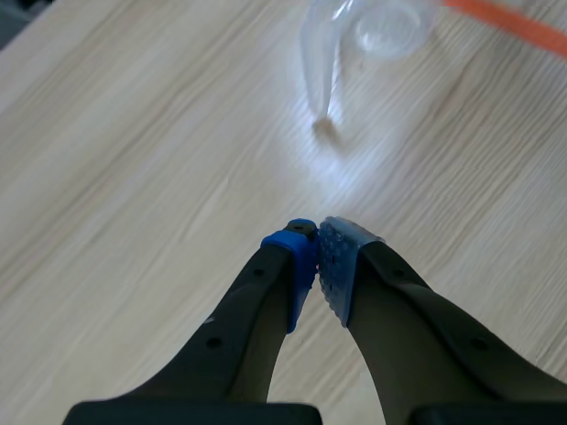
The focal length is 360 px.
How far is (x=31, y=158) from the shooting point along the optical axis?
1.085 feet

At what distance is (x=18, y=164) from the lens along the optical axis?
13.05 inches

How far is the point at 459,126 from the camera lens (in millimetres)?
258

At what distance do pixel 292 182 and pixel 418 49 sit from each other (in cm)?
14.7

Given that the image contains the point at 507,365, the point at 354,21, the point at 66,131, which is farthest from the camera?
the point at 66,131

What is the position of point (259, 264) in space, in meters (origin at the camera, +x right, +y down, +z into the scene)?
(-0.006, 0.014, 0.096)

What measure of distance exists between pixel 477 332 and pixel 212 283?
0.700 feet

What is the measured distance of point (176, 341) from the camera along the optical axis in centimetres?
25.1

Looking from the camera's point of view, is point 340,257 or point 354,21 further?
point 354,21

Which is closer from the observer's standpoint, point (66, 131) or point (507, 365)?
point (507, 365)

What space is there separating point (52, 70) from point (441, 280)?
0.403 meters

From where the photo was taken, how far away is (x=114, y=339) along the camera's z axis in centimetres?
26.1

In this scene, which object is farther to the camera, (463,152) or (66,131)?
(66,131)

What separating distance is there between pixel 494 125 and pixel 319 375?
211 mm

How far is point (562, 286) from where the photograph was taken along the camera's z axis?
21.4cm

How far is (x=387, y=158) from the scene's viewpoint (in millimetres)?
262

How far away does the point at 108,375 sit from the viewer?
25.3cm

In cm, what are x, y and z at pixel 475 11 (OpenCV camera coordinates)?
(15.3, -16.1, 28.5)

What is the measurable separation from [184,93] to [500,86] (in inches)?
9.97

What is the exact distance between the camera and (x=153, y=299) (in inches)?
10.42

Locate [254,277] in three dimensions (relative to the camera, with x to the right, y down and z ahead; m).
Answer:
(-0.007, 0.016, 0.090)

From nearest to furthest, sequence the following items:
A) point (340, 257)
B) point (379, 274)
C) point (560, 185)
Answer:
point (379, 274) → point (340, 257) → point (560, 185)

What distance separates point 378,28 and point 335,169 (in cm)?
13.0
